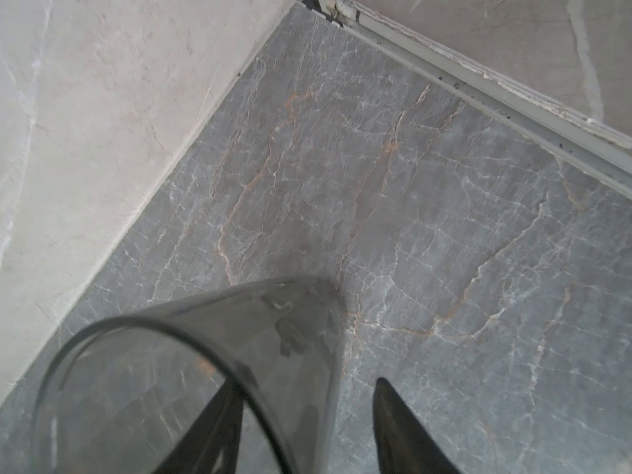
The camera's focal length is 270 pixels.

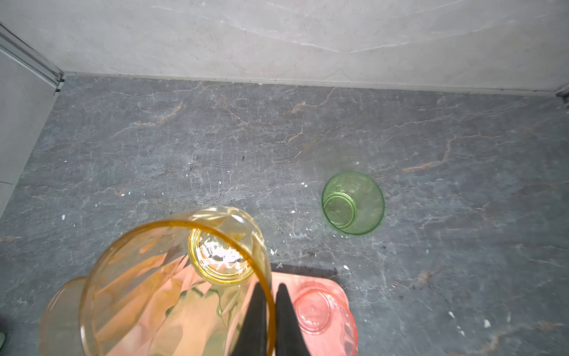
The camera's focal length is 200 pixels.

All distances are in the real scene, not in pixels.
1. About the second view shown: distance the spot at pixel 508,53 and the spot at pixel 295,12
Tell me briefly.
It's about 37.2 centimetres.
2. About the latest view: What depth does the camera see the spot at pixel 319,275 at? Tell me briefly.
Roughly 33.5 centimetres.
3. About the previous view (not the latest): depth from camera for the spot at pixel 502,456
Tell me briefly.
15.4 centimetres.
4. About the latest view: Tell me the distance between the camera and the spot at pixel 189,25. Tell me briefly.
Maybe 37.5 centimetres.
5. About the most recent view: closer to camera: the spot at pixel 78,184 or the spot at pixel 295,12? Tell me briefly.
The spot at pixel 295,12 is closest.
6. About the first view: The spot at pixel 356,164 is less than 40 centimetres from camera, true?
Yes.
